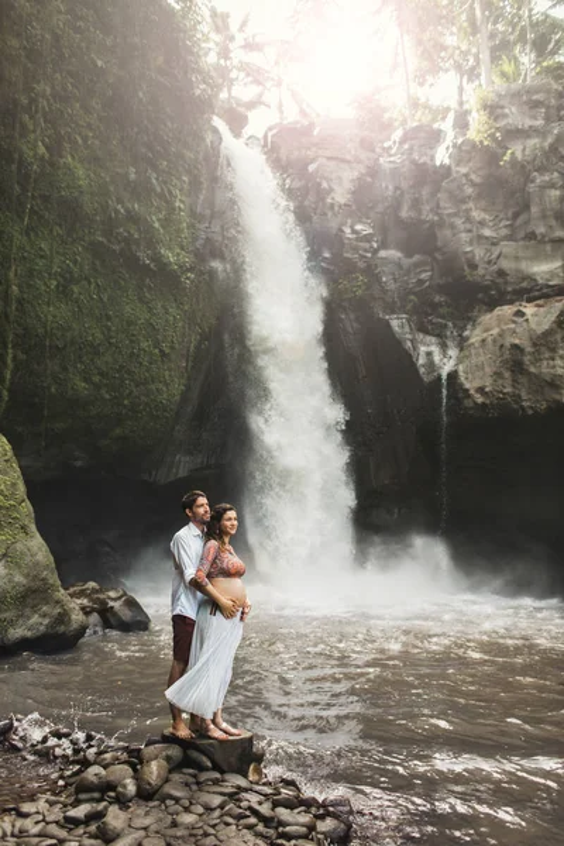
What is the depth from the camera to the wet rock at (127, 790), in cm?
367.3
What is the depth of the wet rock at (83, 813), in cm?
348.2
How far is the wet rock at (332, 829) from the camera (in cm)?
354.7
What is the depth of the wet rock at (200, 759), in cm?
404.3
